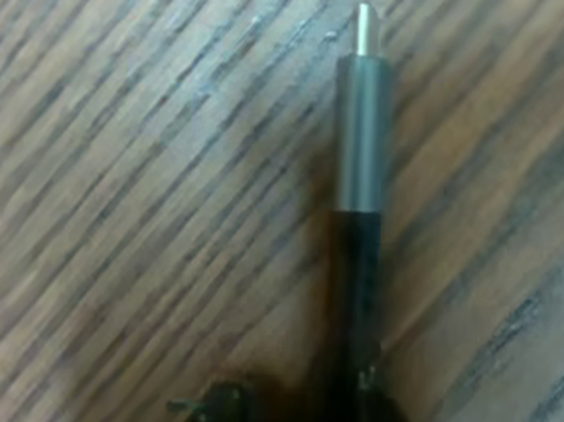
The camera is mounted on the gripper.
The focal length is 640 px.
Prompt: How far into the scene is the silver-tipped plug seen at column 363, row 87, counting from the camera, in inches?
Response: 3.7 in.

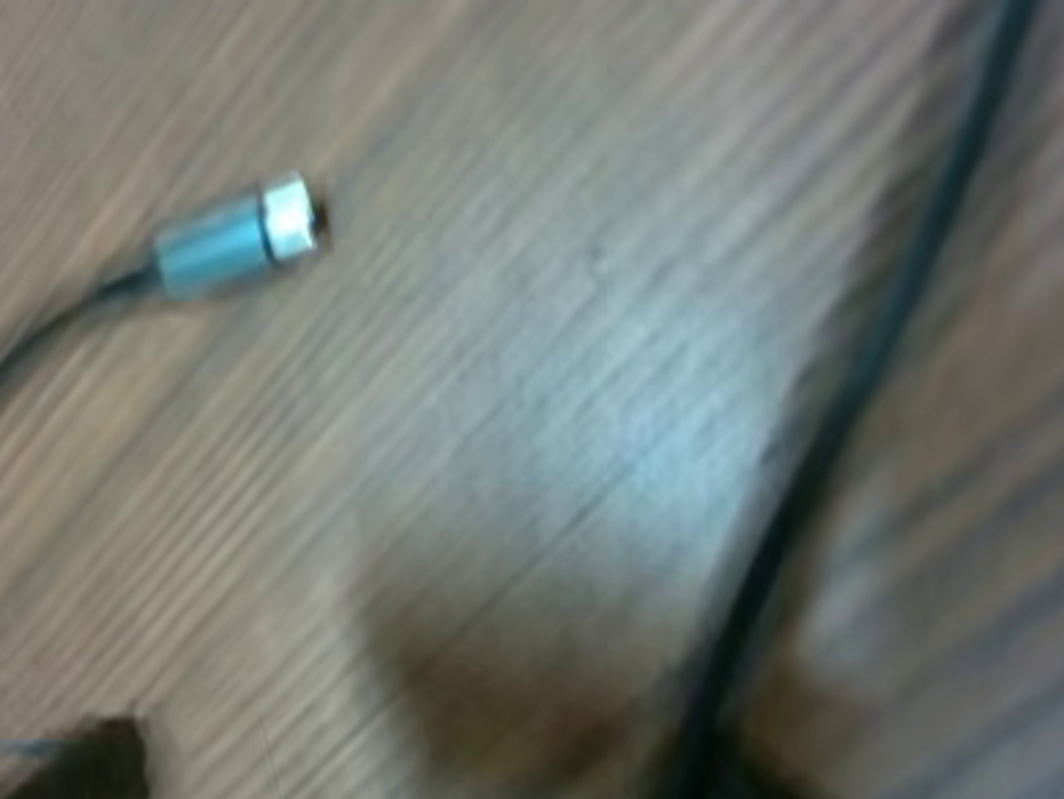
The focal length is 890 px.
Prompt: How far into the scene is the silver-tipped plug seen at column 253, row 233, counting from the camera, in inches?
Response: 5.6 in.

